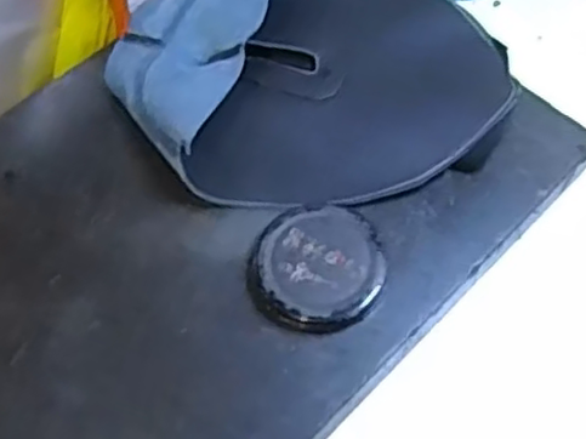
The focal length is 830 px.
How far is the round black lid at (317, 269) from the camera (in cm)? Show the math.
Endpoints: (247, 269), (387, 269)
Real size ≈ 6.8 cm
Size in pixels = 387 - 247 = 140 px
Depth = focal length × real size / size in pixels = 830 × 6.8 / 140 = 40.3 cm
